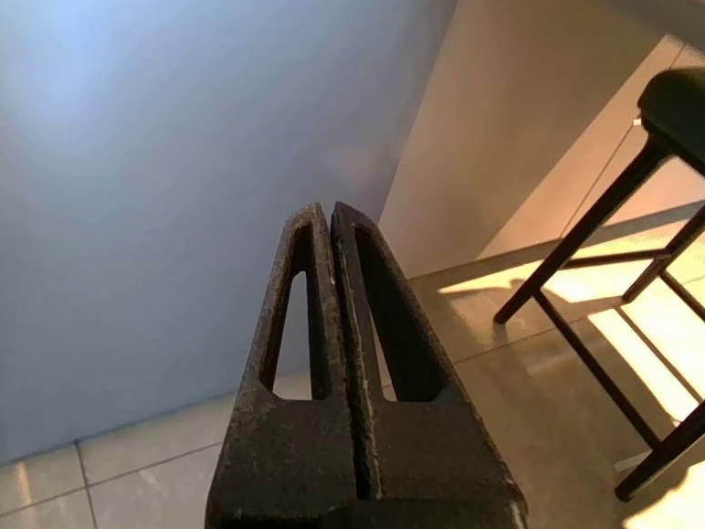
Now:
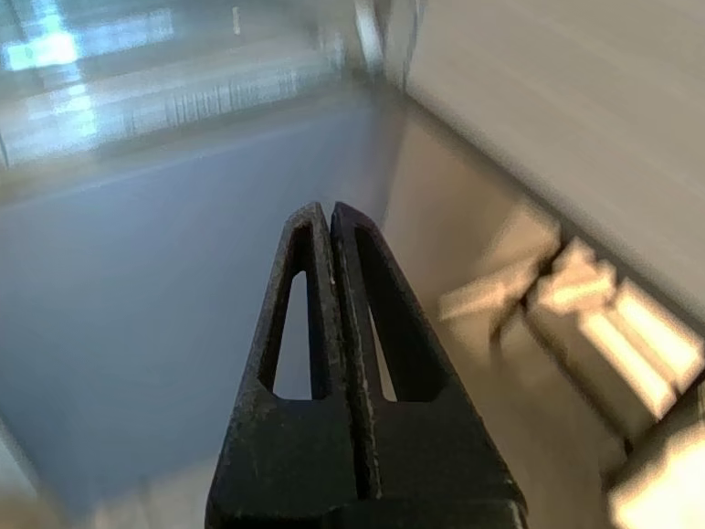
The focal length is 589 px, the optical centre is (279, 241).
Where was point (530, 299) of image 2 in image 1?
[540, 282]
